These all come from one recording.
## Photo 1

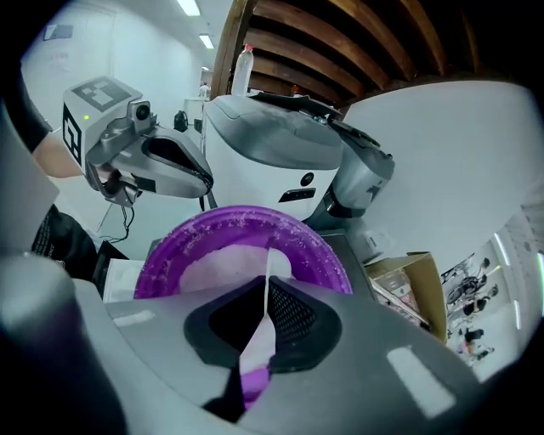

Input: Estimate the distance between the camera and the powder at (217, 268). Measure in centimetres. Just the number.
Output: 14.2
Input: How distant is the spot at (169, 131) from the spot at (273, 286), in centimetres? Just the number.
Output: 20.7
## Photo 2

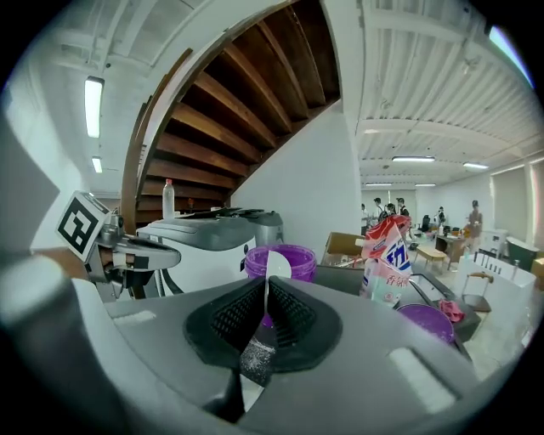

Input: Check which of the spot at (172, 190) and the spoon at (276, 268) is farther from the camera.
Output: spot at (172, 190)
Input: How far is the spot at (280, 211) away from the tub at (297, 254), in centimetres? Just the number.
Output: 129.1
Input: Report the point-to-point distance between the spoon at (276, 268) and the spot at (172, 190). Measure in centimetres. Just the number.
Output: 76.8
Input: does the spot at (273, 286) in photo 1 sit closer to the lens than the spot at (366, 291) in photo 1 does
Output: yes
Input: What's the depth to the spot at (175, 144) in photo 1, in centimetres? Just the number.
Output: 11.8
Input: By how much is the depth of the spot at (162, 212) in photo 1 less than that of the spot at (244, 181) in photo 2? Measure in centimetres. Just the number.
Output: 63.3
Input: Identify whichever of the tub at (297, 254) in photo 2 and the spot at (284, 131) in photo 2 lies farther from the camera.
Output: spot at (284, 131) in photo 2
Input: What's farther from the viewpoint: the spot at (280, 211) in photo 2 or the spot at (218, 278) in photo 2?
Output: spot at (280, 211) in photo 2
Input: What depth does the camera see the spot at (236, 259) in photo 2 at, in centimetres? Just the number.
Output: 54.5
